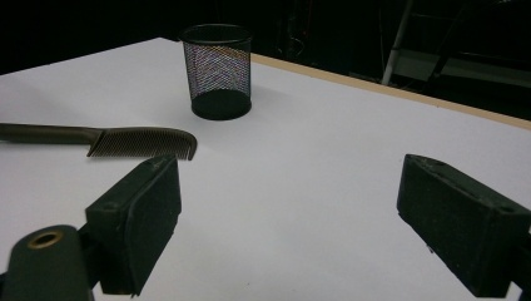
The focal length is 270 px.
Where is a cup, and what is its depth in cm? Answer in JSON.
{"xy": [216, 69], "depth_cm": 31.0}
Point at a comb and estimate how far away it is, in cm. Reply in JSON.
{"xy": [119, 142], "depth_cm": 29.3}
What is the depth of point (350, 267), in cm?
19.3
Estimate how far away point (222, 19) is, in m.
1.511
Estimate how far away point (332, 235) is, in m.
0.215
